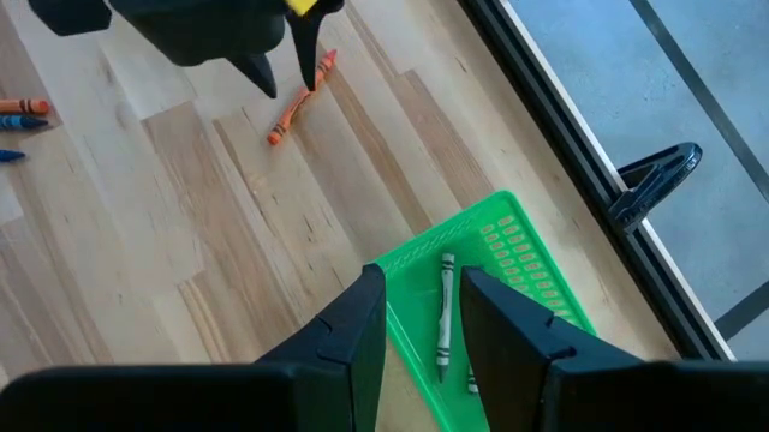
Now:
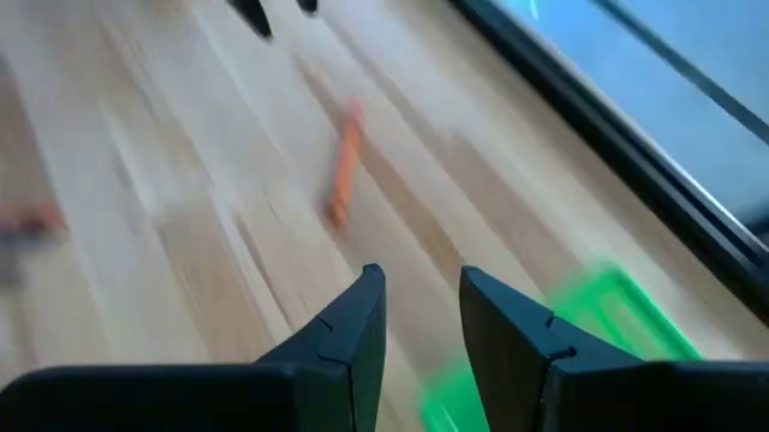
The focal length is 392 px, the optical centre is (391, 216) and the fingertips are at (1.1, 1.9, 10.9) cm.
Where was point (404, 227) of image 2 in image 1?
[358, 143]
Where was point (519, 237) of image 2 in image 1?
[452, 167]
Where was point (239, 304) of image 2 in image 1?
[221, 195]
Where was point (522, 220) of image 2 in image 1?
[455, 152]
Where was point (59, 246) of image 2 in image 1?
[55, 137]
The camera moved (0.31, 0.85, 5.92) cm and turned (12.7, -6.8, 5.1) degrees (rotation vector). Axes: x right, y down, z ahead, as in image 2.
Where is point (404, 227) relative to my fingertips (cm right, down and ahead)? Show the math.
In image 1: (358, 143)
Lens distortion: small
With the camera's turn undone = (358, 143) rotated by (-12.7, 6.8, -5.1) degrees = (402, 232)
Shift in y = 232 - 227 = 5 px, too small to triangulate
Depth by eye ≈ 24.5 cm
Right of the camera = (x - centre x) × depth / focal length = (404 - 391) × 24.5 / 392 = 0.8 cm
Down from the camera = (y - centre y) × depth / focal length = (227 - 216) × 24.5 / 392 = 0.7 cm
Offset = (right, down, depth) - fingertips = (0.8, 0.7, 24.5) - (1.1, 1.9, 10.9) = (-0.3, -1.2, 13.6) cm
Between the fingers? no
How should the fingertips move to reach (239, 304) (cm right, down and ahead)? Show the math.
In image 1: (221, 195)
Lens distortion: small
With the camera's turn undone = (221, 195) rotated by (-12.7, 6.8, -5.1) degrees = (274, 294)
Shift in x = 274 - 239 = 35 px
Pixels from centre = 274 - 391 = -117 px
Depth = (focal length × move right - pixels from centre × move ahead) / shift = (392 × 0.31 - (-117) × 5.92) / 35 = (121.52 - (-692.64)) / 35 = 814.16 / 35 = 23.3 cm
Right of the camera = (x - centre x) × depth / focal length = (239 - 391) × 23.3 / 392 = -9.0 cm
Down from the camera = (y - centre y) × depth / focal length = (304 - 216) × 23.3 / 392 = 5.2 cm
Offset = (right, down, depth) - fingertips = (-9.0, 5.2, 23.3) - (1.1, 1.9, 10.9) = (-10.1, 3.3, 12.4) cm
Between the fingers? no
